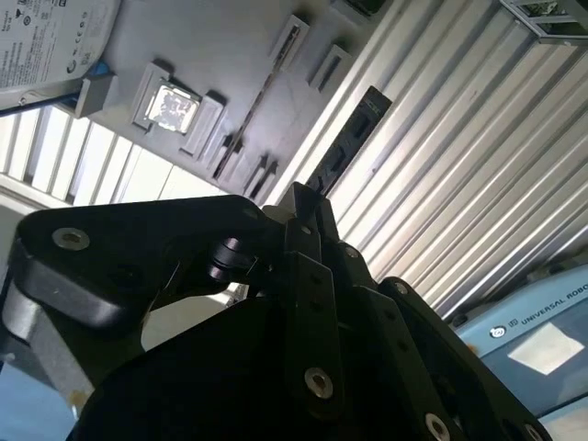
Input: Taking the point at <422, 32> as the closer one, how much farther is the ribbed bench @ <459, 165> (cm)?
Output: Approx. 5.1 centimeters.
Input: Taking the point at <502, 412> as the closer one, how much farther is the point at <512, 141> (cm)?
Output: Approx. 24.4 centimeters.
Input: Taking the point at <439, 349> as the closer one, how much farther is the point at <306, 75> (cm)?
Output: Approx. 19.4 centimeters.
